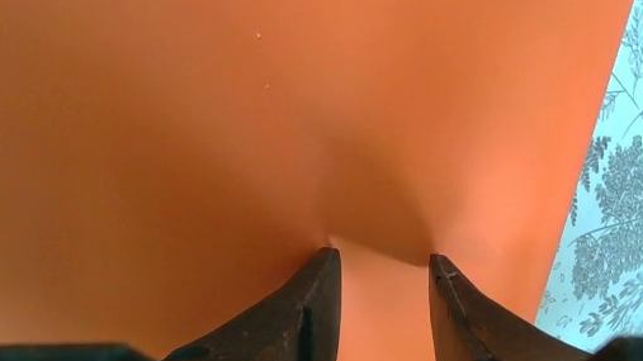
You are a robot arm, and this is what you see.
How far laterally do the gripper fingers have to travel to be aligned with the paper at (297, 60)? Maybe 0.023 meters left.
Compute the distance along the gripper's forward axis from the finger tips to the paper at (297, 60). 0.031 meters ahead.
